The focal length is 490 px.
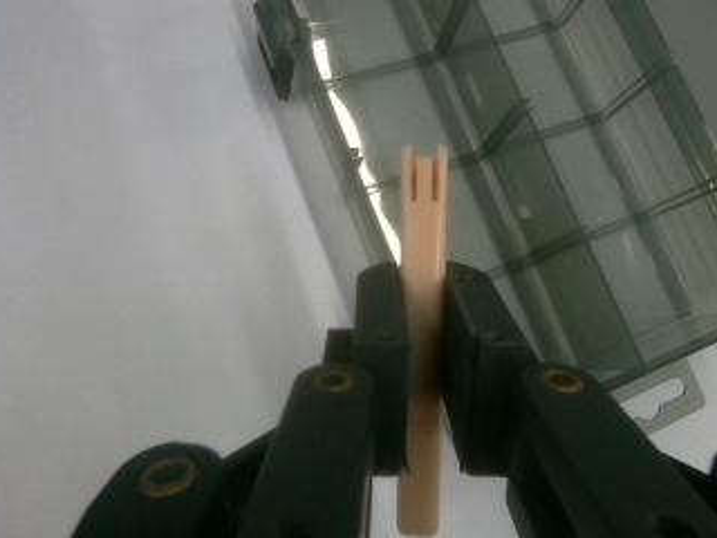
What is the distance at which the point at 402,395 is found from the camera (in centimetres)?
7.3

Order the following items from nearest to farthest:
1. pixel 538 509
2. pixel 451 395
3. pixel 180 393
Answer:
pixel 538 509 → pixel 451 395 → pixel 180 393

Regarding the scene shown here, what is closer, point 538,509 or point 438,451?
point 538,509

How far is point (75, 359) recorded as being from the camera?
0.17m

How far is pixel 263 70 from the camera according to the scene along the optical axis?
0.20 metres

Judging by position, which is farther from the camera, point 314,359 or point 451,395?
point 314,359

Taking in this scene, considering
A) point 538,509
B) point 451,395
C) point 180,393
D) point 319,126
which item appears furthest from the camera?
point 319,126

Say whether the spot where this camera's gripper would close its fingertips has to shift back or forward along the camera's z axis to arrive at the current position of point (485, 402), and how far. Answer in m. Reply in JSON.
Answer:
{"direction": "back", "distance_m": 0.039}

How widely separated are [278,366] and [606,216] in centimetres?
15.0

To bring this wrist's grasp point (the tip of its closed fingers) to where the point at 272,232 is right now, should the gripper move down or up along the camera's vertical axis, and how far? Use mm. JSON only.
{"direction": "up", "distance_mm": 21}

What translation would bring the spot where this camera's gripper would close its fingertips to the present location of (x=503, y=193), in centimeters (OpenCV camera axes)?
(4.7, -3.7, 8.7)

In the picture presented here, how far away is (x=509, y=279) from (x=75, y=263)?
163 millimetres

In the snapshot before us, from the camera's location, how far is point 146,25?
197mm

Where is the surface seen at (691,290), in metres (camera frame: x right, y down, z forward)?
(0.142, 0.009, 0.202)

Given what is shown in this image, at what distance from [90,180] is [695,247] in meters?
0.24

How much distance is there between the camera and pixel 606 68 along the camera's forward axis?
213mm

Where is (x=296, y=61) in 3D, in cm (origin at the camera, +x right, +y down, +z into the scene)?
(-2.1, -7.2, 17.0)

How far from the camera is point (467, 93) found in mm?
200

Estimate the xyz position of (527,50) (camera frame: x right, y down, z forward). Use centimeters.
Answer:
(7.6, -9.8, 21.6)

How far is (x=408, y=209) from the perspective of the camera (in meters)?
0.09

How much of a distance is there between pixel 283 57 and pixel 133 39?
0.226ft

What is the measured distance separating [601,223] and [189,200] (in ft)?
0.56

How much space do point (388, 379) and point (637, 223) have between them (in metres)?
0.18

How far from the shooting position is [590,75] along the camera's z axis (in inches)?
8.51

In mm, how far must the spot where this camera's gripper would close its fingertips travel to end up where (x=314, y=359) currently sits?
78

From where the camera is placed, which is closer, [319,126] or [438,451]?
[438,451]

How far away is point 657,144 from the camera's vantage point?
0.20 metres
